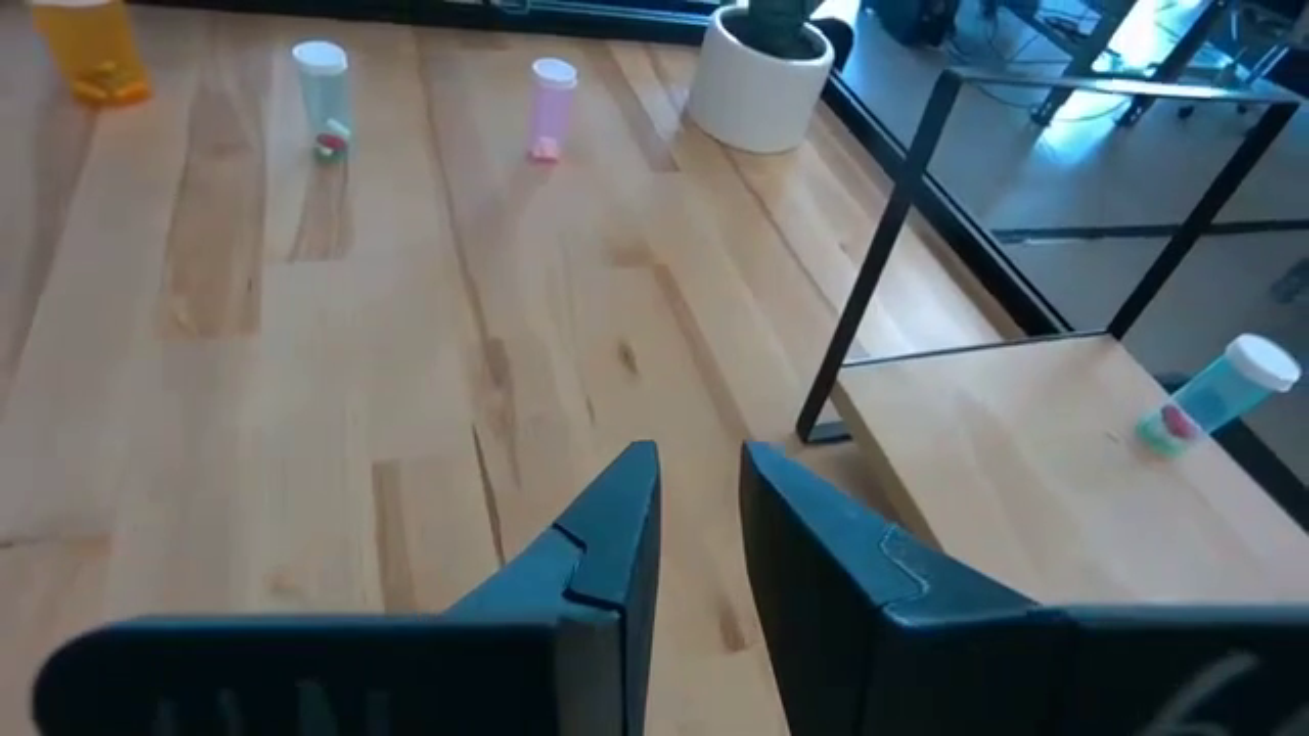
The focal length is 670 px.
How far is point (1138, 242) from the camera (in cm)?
225.1
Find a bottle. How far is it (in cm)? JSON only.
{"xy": [1217, 393], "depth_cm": 30.4}
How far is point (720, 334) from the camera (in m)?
0.37
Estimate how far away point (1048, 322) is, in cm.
42.7
